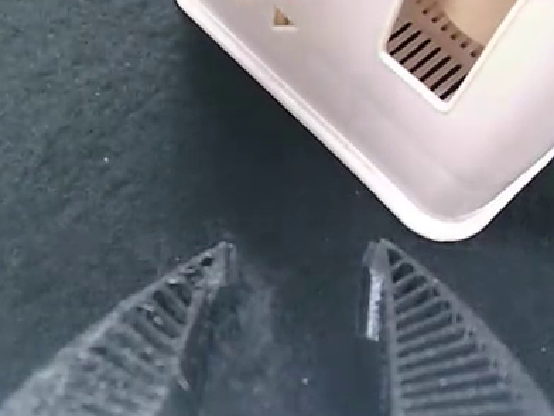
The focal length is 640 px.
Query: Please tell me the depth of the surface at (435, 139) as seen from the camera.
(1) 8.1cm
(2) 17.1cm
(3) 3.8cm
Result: 2
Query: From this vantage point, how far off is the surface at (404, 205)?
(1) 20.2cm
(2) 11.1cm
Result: 1
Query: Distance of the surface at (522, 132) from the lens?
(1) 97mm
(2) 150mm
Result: 2
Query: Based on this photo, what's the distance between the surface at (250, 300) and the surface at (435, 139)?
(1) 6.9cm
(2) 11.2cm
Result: 1
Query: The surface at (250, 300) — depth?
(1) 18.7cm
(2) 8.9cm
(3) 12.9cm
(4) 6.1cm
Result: 1
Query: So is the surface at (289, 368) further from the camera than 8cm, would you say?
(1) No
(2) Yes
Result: 2
